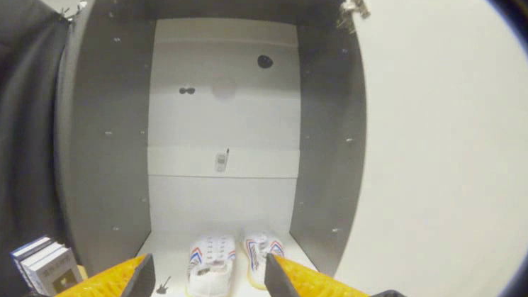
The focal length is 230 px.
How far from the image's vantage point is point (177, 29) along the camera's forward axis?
49.8 cm

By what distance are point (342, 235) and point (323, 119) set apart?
0.243 m

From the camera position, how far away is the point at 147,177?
48.5 centimetres

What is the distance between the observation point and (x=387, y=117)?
0.253 metres

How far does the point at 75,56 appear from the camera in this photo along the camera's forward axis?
0.657 feet

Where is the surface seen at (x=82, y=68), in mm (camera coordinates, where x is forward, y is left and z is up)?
(214, 224, 127)

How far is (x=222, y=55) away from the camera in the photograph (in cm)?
52.6

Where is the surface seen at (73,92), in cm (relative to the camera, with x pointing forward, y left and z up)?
(20.4, 22.3, 8.5)

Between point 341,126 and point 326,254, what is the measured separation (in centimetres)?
24.5

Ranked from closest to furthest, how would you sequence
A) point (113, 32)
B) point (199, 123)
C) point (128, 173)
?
point (113, 32)
point (128, 173)
point (199, 123)

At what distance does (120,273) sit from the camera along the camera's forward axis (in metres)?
0.095

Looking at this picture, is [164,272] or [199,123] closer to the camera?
[164,272]

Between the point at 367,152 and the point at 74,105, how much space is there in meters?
0.381

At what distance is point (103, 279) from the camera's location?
0.082 m

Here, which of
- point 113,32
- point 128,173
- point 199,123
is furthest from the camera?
point 199,123

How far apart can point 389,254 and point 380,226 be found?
0.138 ft

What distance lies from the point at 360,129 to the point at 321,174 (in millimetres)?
154

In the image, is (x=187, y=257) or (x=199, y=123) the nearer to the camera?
(x=187, y=257)

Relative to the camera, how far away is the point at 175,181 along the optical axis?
1.660ft

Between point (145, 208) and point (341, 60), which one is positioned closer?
point (341, 60)

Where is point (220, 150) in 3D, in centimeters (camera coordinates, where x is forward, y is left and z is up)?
(52.7, 10.0, -0.5)

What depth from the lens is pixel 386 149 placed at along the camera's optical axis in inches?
9.99

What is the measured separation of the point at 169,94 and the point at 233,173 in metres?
0.263
